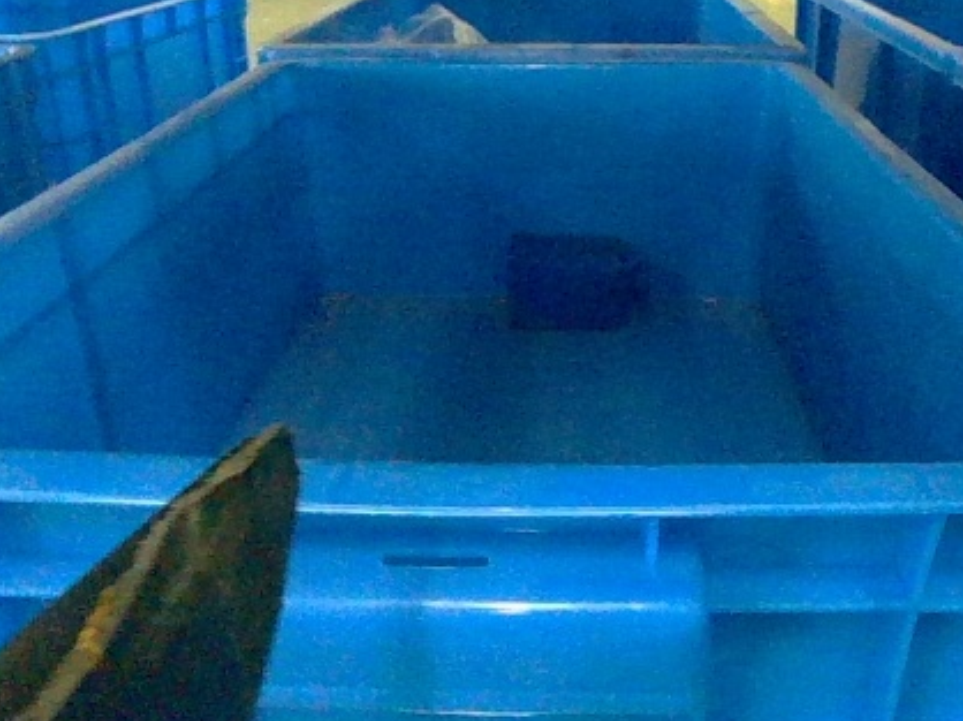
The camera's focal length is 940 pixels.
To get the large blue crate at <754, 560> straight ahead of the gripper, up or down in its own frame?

Down.

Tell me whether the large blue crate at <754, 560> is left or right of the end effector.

Right.

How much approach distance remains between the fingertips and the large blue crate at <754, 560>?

0.050 metres.

